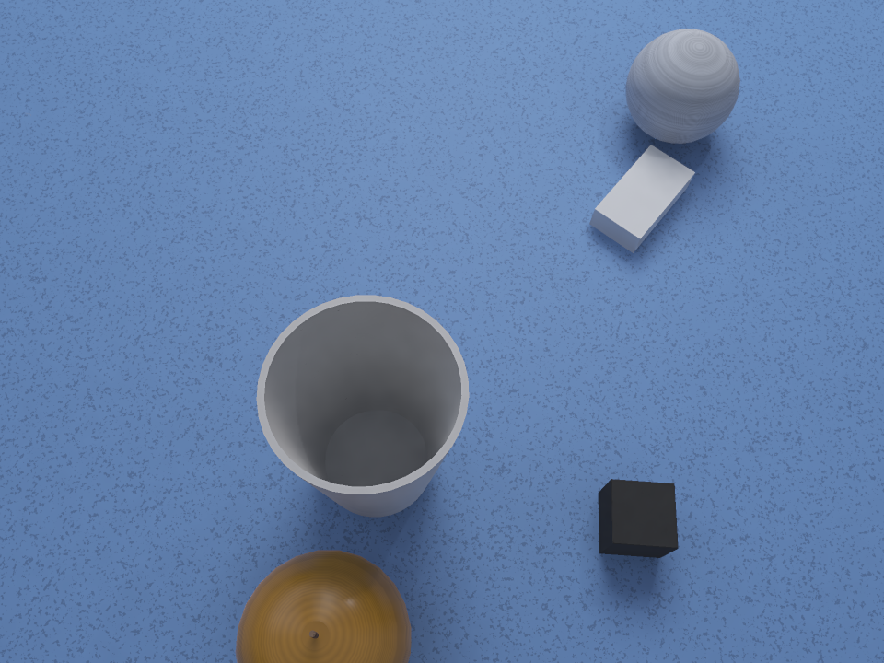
width (the block at pixel 641,198) (millimetres) = 34
the cup camera depth (millimetres) = 407
the block at pixel 641,198 length estimate (millimetres) = 64
Euclidean the cube at pixel 637,518–the ball at pixel 682,86 (millimetres) = 246
the cube at pixel 637,518 width, estimated (millimetres) = 37
viewer distance to the block at pixel 641,198 (millimetres) = 463
